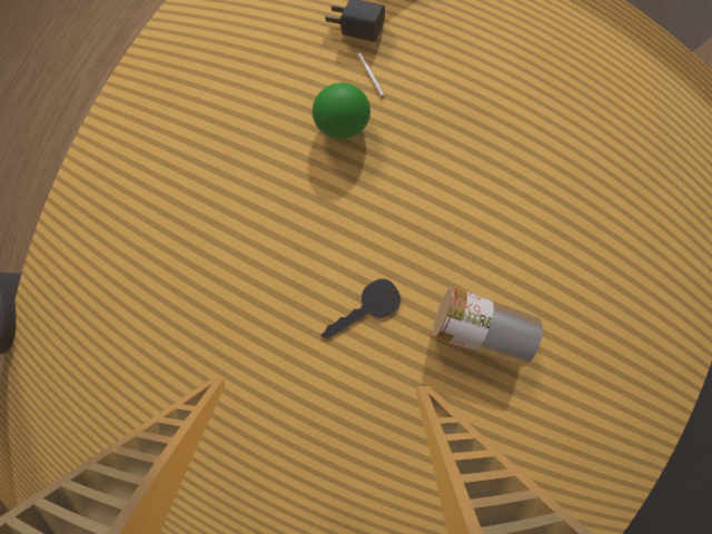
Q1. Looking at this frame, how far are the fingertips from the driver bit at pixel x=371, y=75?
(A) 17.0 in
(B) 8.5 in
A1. (B)

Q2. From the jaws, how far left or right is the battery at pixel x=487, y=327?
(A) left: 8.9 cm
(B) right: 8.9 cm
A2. (B)

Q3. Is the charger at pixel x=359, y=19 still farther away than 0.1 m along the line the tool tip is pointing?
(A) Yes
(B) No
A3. (A)

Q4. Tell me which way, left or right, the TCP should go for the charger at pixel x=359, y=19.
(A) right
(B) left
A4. (A)

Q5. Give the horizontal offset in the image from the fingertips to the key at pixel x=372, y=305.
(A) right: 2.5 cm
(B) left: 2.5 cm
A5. (A)

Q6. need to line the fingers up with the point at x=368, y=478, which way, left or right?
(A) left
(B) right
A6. (B)

